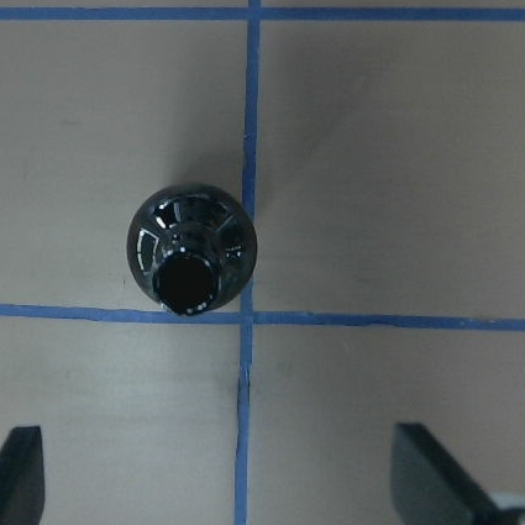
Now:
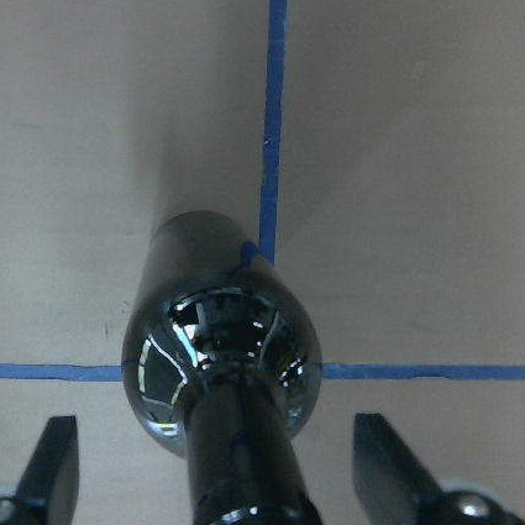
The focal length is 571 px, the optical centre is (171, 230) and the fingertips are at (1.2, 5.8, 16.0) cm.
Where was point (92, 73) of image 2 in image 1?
[117, 85]
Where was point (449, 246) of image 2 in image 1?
[389, 218]
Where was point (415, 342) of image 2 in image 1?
[367, 295]
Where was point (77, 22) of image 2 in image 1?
[108, 49]
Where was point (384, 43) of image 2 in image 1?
[333, 63]
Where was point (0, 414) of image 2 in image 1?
[40, 348]
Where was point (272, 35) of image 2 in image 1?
[249, 58]
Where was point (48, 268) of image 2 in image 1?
[82, 231]
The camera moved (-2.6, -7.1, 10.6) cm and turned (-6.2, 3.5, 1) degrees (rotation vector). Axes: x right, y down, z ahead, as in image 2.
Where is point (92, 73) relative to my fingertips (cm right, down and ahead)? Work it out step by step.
In image 1: (117, 85)
Lens distortion: small
With the camera's turn undone = (117, 85) rotated by (6.2, -3.5, -1) degrees = (76, 17)
Disparity in y = 17 − 73 = -56 px
Pixels from centre = 17 − 230 = -213 px
Depth = (focal length × move down − pixels from centre × move ahead) ÷ disparity = (571 × (-7.1) − (-213) × 10.6) ÷ (-56) = (-4054.1 − (-2257.8)) ÷ (-56) = -1796.3 ÷ (-56) = 32.1 cm
Right of the camera = (x − centre x) × depth ÷ focal length = (92 − 171) × 32.1 ÷ 571 = -4.4 cm
Down from the camera = (y − centre y) × depth ÷ focal length = (73 − 230) × 32.1 ÷ 571 = -8.8 cm
From the fingertips = (right, down, depth) − fingertips = (-4.4, -8.8, 32.1) − (1.2, 5.8, 16.0) = (-5.6, -14.6, 16.1) cm
Between the fingers? no
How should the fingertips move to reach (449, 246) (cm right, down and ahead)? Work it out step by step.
In image 1: (389, 218)
Lens distortion: small
With the camera's turn undone = (389, 218) rotated by (6.2, -3.5, -1) degrees = (351, 153)
Disparity in x = 351 − 449 = -98 px
Pixels from centre = 351 − 171 = 180 px
Depth = (focal length × move right − pixels from centre × move ahead) ÷ disparity = (571 × (-2.6) − 180 × 10.6) ÷ (-98) = (-1484.6 − 1908) ÷ (-98) = -3392.6 ÷ (-98) = 34.6 cm
Right of the camera = (x − centre x) × depth ÷ focal length = (449 − 171) × 34.6 ÷ 571 = 16.8 cm
Down from the camera = (y − centre y) × depth ÷ focal length = (246 − 230) × 34.6 ÷ 571 = 1.0 cm
From the fingertips = (right, down, depth) − fingertips = (16.8, 1.0, 34.6) − (1.2, 5.8, 16.0) = (15.6, -4.8, 18.6) cm
Between the fingers? no
